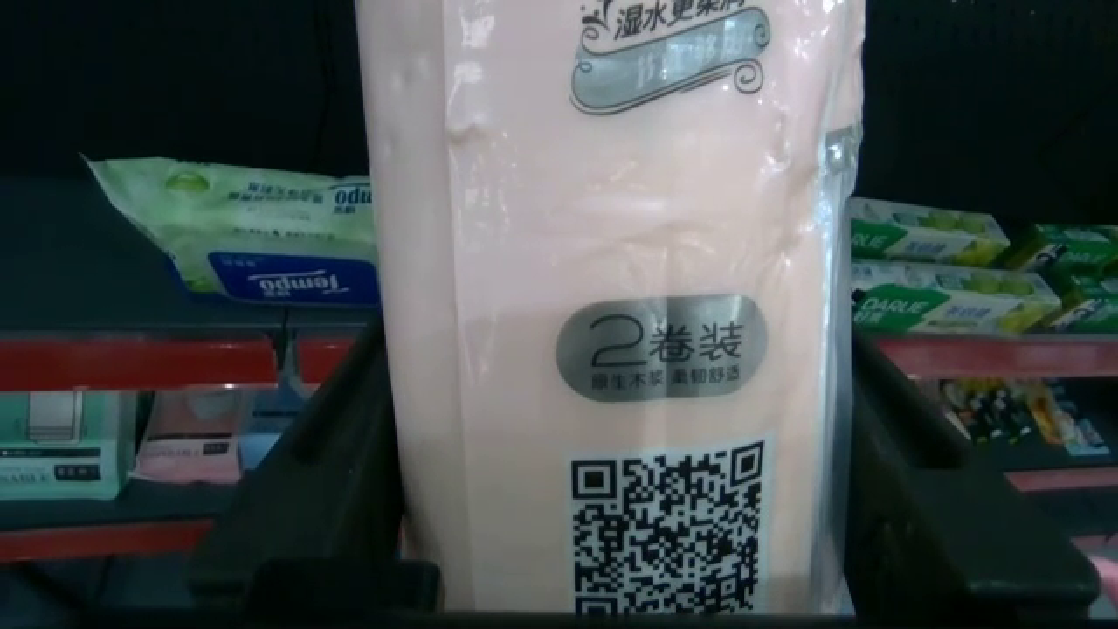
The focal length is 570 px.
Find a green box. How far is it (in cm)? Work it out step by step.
Pixel: (914, 297)
Edges: (955, 332), (956, 267)
Size in pixels = sqrt((956 - 955)^2 + (332 - 267)^2) = 65 px
Physical size: about 5.9 cm
Distance = focal length * physical size / size in pixels = 570 * 5.9 / 65 = 51.7 cm
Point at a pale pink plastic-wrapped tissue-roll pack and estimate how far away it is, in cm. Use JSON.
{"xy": [615, 229], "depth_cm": 7.5}
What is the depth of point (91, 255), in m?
0.40
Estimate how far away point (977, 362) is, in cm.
53.9
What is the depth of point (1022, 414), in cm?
97.2
